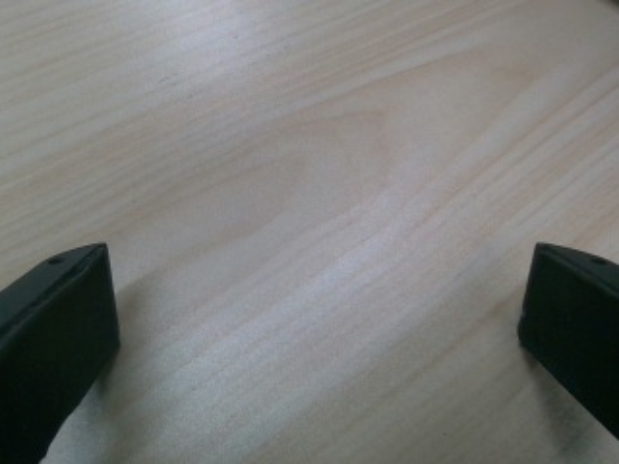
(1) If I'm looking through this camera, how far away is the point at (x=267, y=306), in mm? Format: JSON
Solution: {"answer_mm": 105}
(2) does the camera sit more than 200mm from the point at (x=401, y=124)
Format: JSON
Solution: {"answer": false}
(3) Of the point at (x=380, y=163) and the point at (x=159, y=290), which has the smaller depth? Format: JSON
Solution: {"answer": "point at (x=159, y=290)"}
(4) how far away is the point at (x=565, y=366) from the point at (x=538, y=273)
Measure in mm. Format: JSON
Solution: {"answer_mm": 18}
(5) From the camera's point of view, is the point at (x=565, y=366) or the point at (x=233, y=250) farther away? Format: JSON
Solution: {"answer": "point at (x=233, y=250)"}
